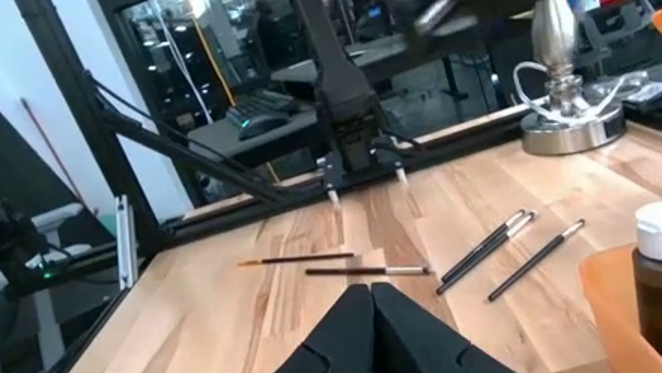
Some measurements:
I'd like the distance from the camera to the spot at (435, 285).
44.1 cm

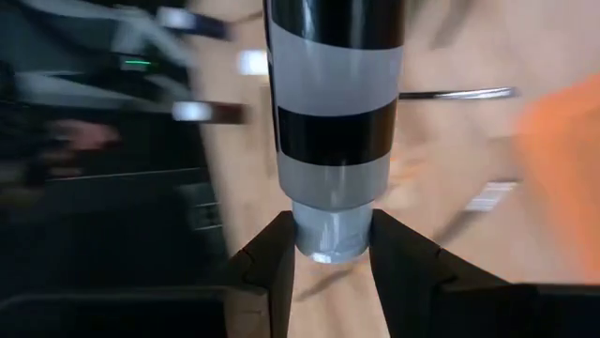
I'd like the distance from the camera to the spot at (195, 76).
60.2 cm

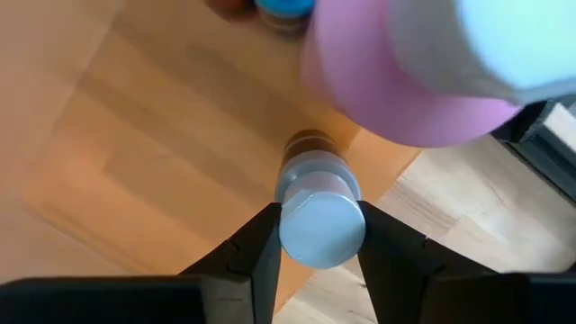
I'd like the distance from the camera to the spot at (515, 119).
17.1 cm

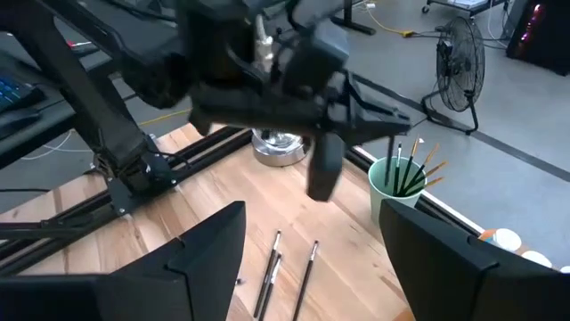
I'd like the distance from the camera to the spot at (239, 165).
62.9 cm

